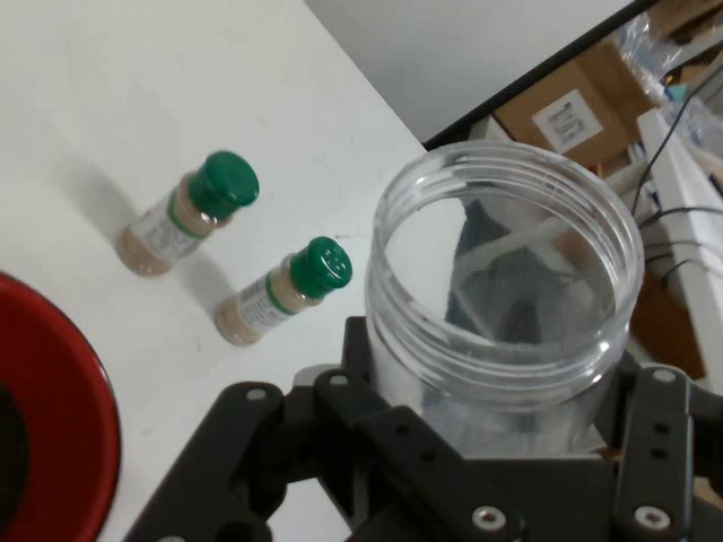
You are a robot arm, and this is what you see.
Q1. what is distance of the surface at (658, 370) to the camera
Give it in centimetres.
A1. 15.0 cm

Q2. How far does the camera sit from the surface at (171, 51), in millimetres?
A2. 558 mm

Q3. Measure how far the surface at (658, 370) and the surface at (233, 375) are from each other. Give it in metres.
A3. 0.350 m

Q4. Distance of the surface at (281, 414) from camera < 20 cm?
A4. yep

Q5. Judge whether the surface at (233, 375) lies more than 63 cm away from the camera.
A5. nope

